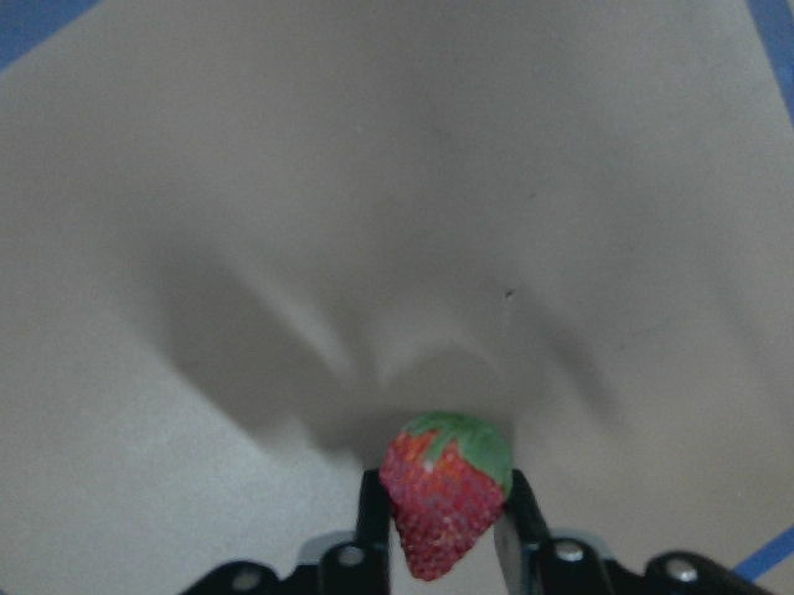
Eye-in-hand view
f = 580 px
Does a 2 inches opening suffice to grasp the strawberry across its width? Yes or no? Yes
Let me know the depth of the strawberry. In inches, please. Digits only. 5.4
